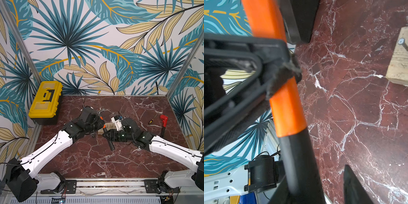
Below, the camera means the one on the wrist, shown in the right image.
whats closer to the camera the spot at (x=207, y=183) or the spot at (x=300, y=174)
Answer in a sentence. Comparing how far the spot at (x=207, y=183) and the spot at (x=300, y=174) are from the camera, the nearer is the spot at (x=300, y=174).
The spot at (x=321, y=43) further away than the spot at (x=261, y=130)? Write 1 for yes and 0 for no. 0
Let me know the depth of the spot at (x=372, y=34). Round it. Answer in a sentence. From the viewpoint of this photo, the spot at (x=372, y=34) is 0.26 metres away.
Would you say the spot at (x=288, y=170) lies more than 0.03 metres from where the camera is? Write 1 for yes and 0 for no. 1
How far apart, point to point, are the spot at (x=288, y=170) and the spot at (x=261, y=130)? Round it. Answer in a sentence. The estimated distance from the spot at (x=261, y=130) to the spot at (x=288, y=170) is 0.68 metres.
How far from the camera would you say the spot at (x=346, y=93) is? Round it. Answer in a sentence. From the lens, the spot at (x=346, y=93) is about 0.30 metres away.
